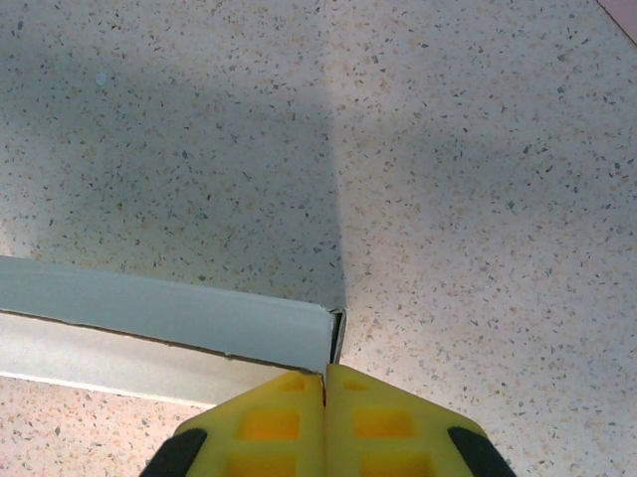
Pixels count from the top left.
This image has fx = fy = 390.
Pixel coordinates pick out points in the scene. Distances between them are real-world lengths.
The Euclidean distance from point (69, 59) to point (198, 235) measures 14 centimetres.
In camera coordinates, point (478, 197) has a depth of 22 centimetres.
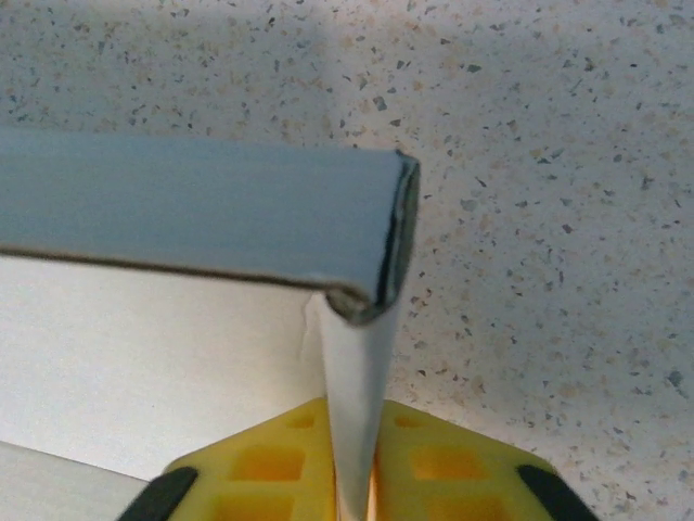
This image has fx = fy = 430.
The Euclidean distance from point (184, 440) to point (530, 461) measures 11 centimetres.
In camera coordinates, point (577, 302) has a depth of 12 centimetres.
